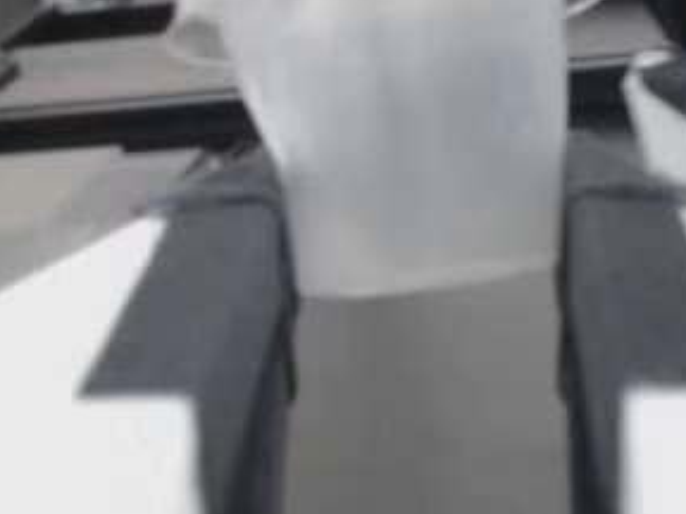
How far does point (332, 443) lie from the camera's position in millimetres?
430

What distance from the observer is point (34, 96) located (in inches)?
29.84

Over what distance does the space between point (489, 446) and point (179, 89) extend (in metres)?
0.347

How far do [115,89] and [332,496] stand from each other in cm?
41.5

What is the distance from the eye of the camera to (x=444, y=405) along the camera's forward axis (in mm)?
438

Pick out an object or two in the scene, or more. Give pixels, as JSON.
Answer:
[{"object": "cup", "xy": [401, 84]}]

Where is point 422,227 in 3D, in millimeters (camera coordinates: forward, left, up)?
(108, -6, 2)

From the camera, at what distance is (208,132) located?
27.58 inches

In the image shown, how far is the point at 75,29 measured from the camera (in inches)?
35.03

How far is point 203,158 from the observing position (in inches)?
27.40

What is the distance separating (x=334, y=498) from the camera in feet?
1.322

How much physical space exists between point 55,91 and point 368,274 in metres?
0.673

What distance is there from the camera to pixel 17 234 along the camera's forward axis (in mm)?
2762

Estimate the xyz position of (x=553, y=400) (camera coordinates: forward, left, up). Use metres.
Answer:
(0.429, -0.060, -0.041)
